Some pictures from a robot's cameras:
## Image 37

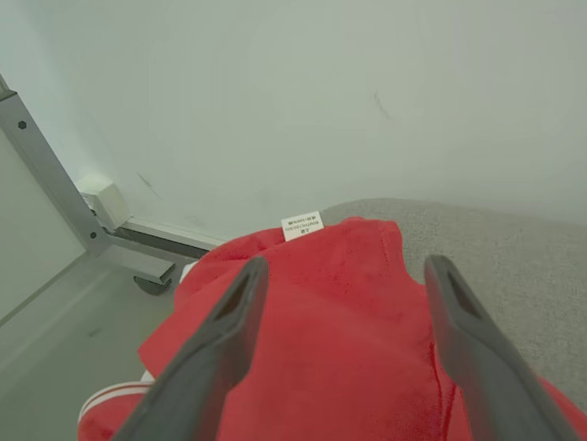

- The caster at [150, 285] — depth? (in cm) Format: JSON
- {"result_cm": 78.3}
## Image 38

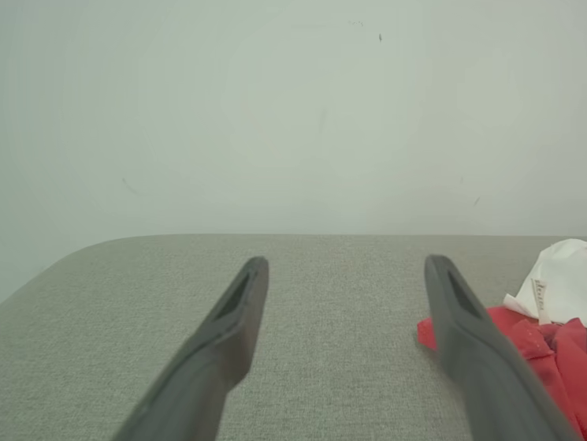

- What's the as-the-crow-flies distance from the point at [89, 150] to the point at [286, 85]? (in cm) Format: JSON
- {"result_cm": 33.3}
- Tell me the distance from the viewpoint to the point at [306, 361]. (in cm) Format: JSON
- {"result_cm": 27.5}
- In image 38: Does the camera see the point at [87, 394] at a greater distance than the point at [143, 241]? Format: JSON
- {"result": false}
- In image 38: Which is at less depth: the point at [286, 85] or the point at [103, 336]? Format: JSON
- {"result": "point at [103, 336]"}
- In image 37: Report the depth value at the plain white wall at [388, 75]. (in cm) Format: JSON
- {"result_cm": 40.7}
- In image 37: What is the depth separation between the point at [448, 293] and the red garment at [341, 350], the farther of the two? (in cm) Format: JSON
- {"result_cm": 6.7}
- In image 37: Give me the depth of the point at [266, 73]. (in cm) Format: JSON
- {"result_cm": 47.8}
